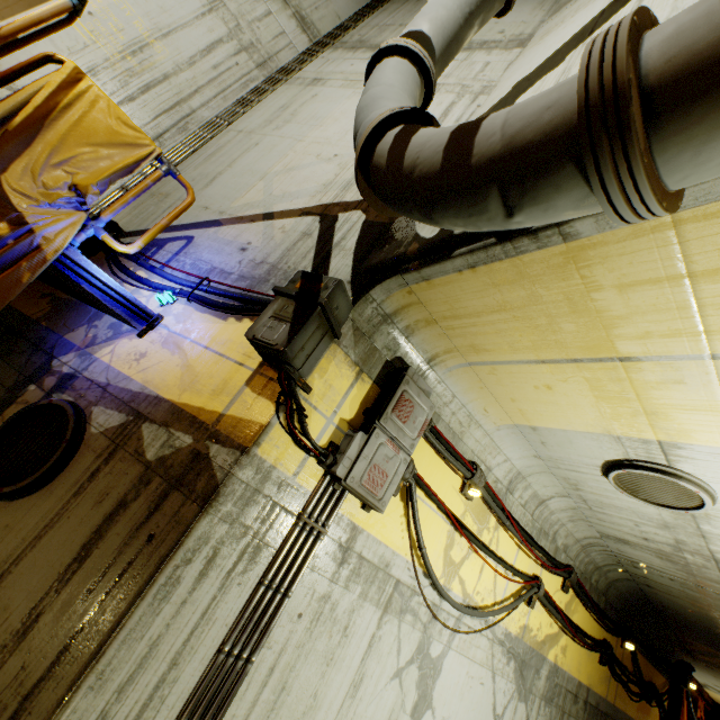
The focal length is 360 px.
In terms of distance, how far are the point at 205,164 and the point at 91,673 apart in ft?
18.5

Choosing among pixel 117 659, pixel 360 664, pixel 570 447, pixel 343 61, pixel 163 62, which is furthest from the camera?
pixel 343 61

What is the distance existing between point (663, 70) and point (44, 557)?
13.0ft

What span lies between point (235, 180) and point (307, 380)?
11.2 feet

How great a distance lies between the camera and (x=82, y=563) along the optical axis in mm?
2375

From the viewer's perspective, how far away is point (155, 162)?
530 centimetres

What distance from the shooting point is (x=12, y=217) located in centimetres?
289

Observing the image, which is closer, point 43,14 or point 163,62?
point 43,14

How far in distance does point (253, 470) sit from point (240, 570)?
69 cm

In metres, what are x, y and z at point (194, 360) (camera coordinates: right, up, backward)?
(-1.47, 0.00, -3.19)

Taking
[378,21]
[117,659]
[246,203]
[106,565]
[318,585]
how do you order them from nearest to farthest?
[117,659] < [106,565] < [318,585] < [246,203] < [378,21]

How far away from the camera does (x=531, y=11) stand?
20.9ft

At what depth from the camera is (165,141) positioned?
5492mm

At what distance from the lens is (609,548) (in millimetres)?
5523

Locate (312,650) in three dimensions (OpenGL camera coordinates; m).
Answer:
(-0.38, -2.32, -2.87)

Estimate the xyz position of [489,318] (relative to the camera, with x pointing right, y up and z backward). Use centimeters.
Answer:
(105, 33, -290)

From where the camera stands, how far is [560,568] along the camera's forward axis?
522 centimetres

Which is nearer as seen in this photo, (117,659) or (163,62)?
(117,659)

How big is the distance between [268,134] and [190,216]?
6.51 feet

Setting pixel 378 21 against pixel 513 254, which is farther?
pixel 378 21

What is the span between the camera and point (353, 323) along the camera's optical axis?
323cm

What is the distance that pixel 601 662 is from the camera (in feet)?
19.9

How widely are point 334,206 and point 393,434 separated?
8.71 ft
